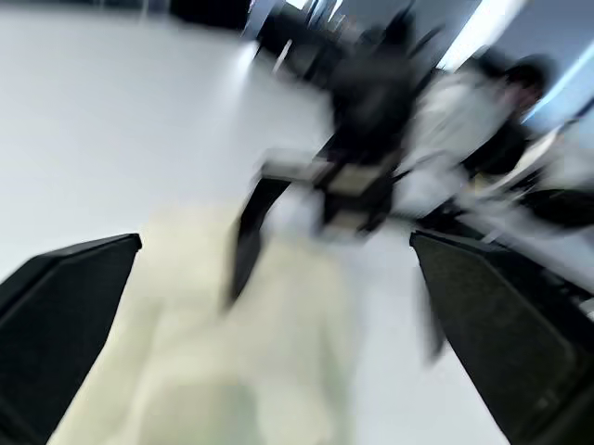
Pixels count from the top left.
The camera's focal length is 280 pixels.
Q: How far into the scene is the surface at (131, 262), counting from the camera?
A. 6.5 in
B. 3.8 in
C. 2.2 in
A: B.
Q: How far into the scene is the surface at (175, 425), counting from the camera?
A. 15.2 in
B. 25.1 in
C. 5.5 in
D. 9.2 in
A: C.
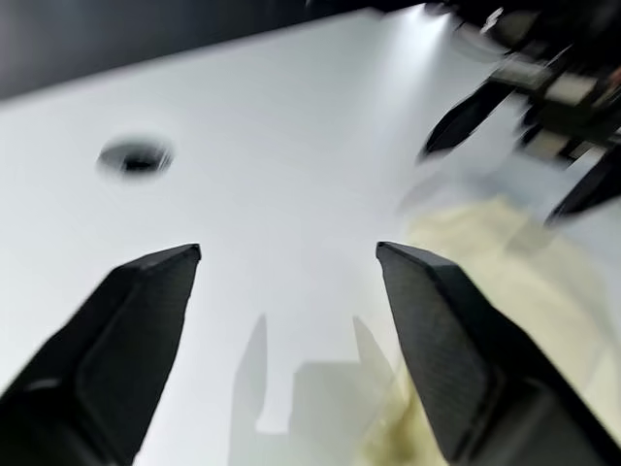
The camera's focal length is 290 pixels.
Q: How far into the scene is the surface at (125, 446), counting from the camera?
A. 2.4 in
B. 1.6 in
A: A.
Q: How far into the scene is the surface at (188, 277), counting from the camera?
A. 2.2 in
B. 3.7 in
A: B.
